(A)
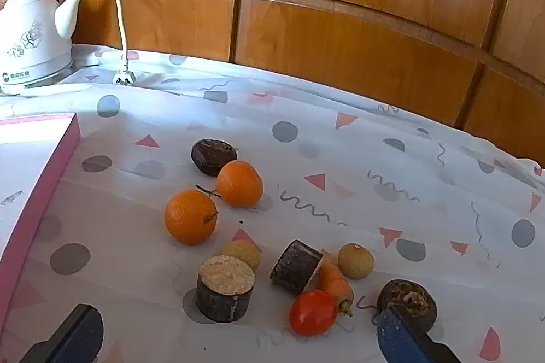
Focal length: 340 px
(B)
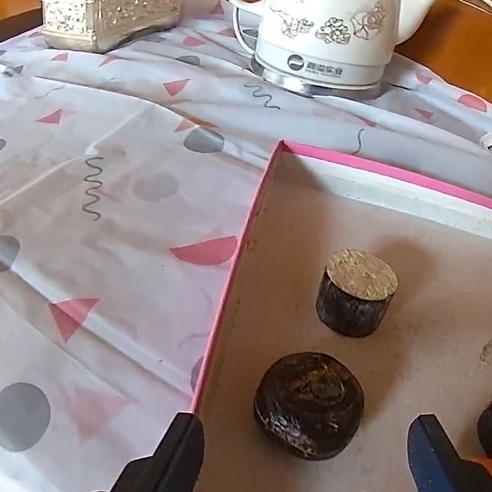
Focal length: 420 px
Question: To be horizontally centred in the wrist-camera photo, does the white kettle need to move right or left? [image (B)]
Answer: left

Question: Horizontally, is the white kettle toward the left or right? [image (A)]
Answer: left

